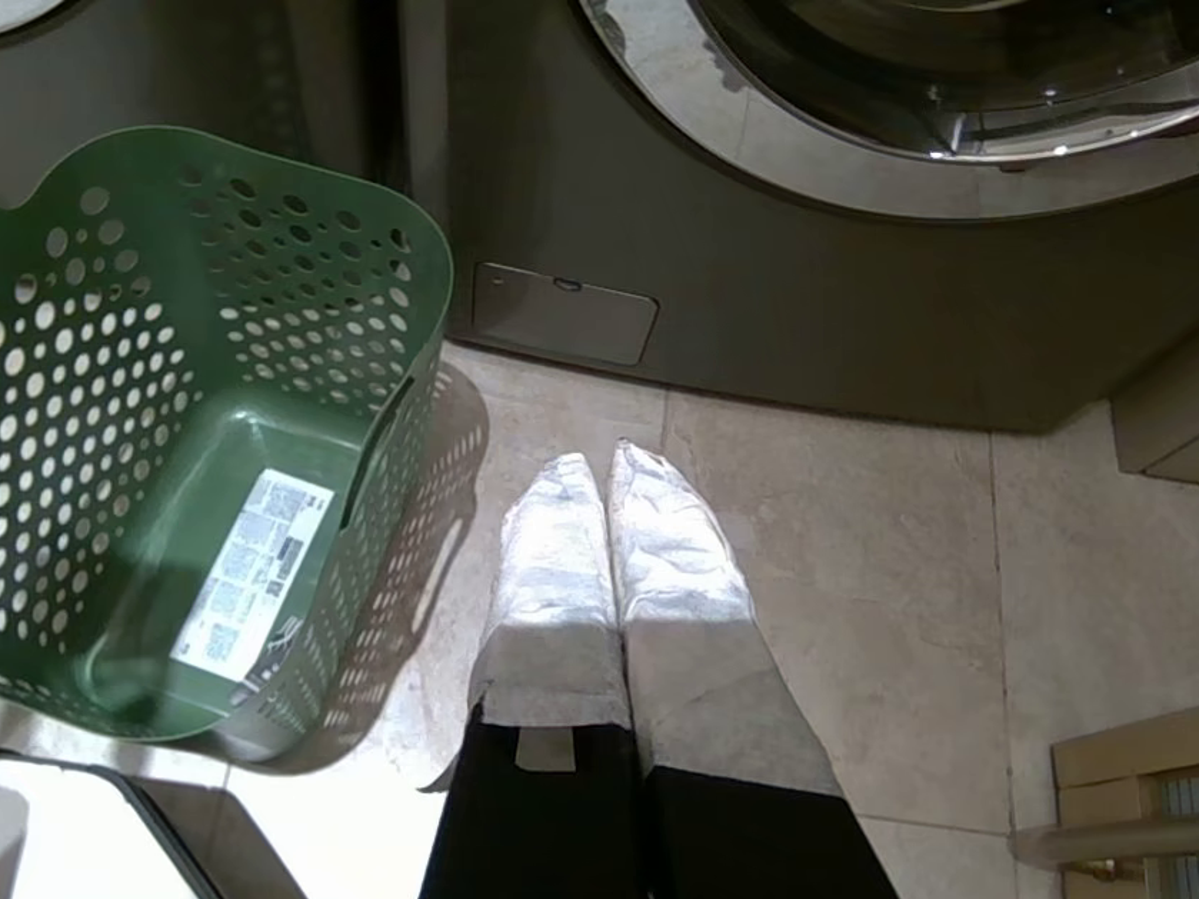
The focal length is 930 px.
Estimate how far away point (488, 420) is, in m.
0.91
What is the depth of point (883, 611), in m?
0.87
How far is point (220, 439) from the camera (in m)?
0.88
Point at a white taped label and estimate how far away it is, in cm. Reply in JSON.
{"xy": [252, 576], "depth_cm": 83.6}
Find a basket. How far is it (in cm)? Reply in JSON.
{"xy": [105, 512], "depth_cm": 77.4}
